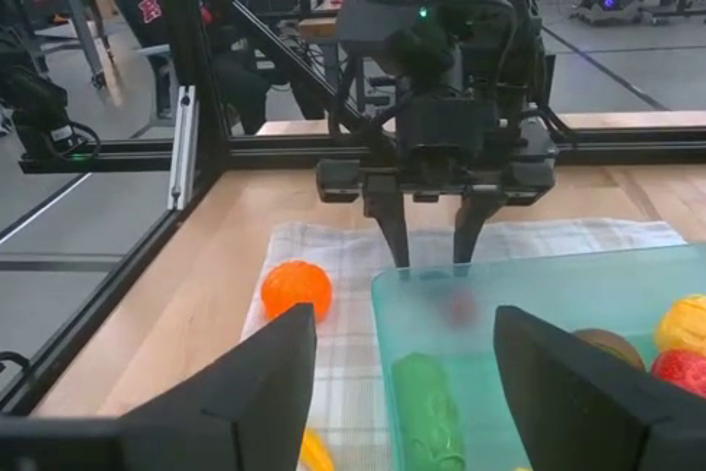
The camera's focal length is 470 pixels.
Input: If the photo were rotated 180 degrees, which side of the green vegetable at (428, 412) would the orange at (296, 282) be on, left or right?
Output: Right.
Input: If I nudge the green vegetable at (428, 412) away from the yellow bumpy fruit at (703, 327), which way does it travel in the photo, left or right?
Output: Left.
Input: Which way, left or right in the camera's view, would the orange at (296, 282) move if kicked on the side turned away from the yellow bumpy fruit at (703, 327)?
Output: Right.
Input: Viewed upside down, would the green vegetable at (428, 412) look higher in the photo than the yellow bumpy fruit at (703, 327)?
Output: Yes.
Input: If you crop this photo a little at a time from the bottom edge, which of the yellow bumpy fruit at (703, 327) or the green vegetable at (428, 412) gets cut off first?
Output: The green vegetable.
